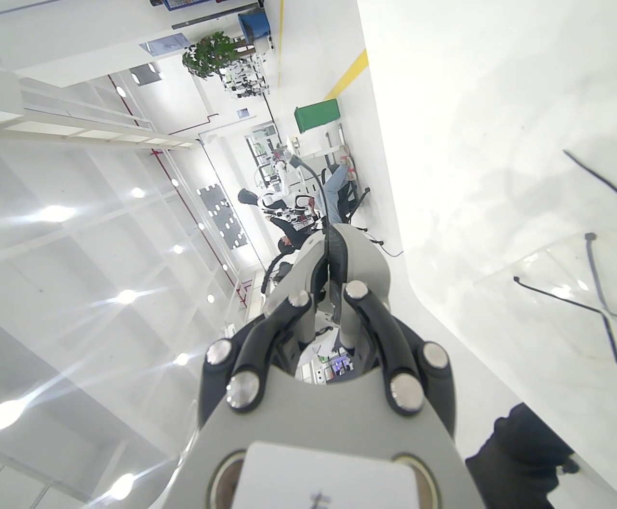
Say the depth of the spot at pixel [430, 148]. Reply in plain English.
Answer: From the viewpoint of this photo, the spot at pixel [430, 148] is 0.271m away.
Depth-wise, the spot at pixel [155, 111] or the spot at pixel [489, 22]: which comes first? Reply in plain English.
Answer: From the camera's viewpoint, the closer of the spot at pixel [155, 111] and the spot at pixel [489, 22] is the spot at pixel [489, 22].
how far away is the spot at pixel [579, 423] from the camera in this shot
Reply in plain English.
Answer: Along the camera's viewing axis, the spot at pixel [579, 423] is 0.199m out.
From where this photo was taken, how far away is the spot at pixel [207, 212]? Reply in plain English.
Answer: Relative to the camera, the spot at pixel [207, 212] sits at a depth of 6.330m.
